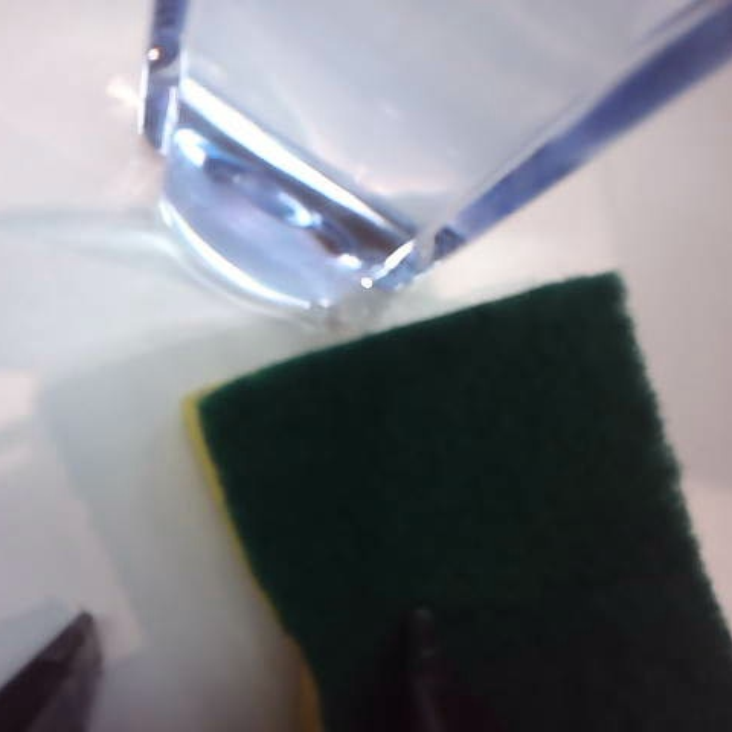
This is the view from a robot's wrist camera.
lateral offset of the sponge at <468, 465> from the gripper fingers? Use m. 0.031 m right
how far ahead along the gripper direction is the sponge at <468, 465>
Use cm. about 1.6 cm
